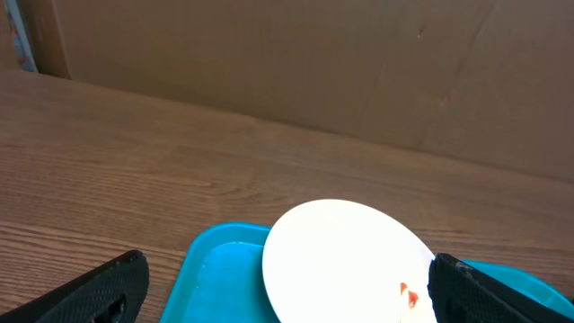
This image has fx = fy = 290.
By my estimate, the tray at <220, 269> is 10.9 inches from the camera.
In camera coordinates, point <143, 246> has a depth of 11.2 inches.
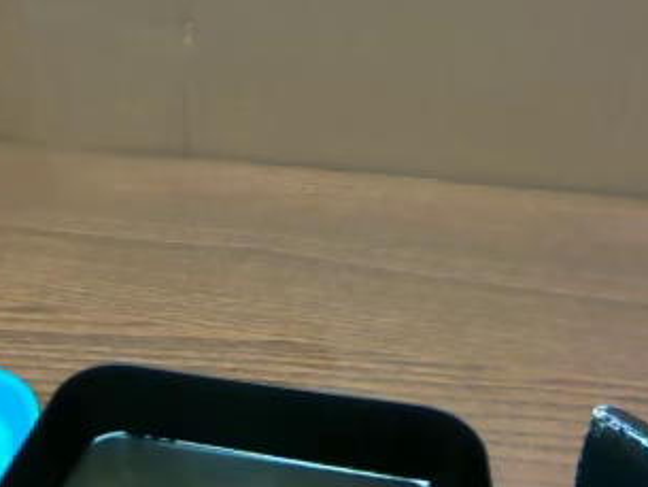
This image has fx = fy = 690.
By my estimate, point <298, 84> is 23.4 inches from the camera.
In camera coordinates, the black tray at <273, 415> has a depth of 12.6 inches.
